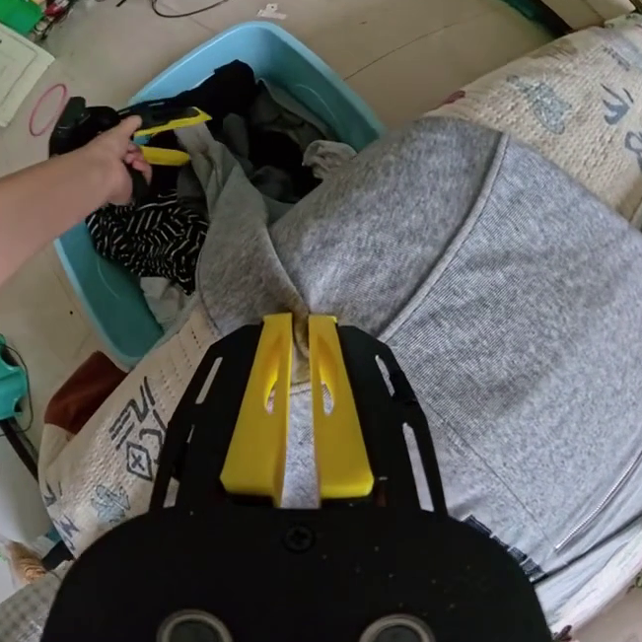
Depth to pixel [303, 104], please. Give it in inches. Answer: 21 inches
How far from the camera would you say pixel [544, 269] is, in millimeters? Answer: 197 millimeters
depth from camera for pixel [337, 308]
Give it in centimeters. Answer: 22 centimeters
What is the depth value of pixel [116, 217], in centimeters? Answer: 60 centimeters
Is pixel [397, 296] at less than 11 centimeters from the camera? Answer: no
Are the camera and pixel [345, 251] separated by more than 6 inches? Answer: yes
